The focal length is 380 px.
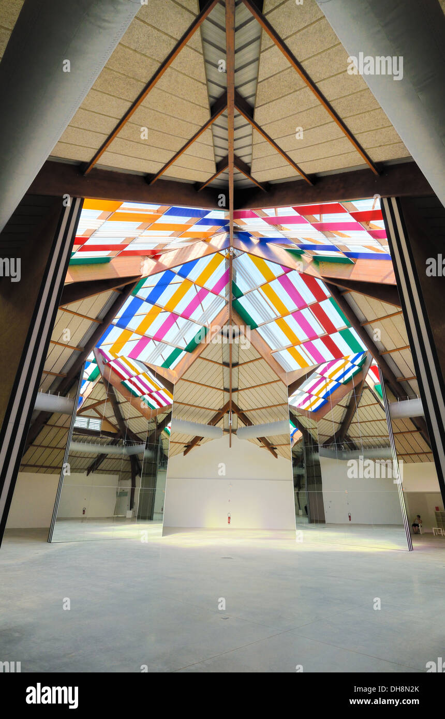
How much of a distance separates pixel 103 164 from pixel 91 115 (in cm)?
203

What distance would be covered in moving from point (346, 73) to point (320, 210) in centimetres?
501

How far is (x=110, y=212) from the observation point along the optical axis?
1219cm

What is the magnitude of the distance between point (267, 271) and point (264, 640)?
52.8ft

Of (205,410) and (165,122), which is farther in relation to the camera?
(205,410)

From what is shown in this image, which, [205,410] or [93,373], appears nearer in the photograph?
[93,373]

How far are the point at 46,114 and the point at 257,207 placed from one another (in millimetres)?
10493

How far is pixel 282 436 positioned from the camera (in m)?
33.9

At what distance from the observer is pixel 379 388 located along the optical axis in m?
20.2

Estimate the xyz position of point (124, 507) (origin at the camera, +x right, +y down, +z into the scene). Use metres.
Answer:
(-5.61, 8.53, 21.64)

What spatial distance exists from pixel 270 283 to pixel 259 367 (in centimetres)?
972

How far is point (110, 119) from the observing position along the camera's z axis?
8.68 metres

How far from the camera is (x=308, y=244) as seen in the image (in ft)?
52.2

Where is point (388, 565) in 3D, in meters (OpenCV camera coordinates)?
(5.78, 7.18, 13.09)

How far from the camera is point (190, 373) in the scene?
1120 inches

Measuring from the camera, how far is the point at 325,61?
7418 millimetres

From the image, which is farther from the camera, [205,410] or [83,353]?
[205,410]

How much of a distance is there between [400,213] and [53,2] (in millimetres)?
8872

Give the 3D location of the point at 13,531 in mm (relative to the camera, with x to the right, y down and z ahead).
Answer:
(-13208, 10884, 23781)

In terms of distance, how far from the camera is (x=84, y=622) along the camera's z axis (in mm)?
6273

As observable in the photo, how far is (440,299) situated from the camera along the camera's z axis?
8734 mm
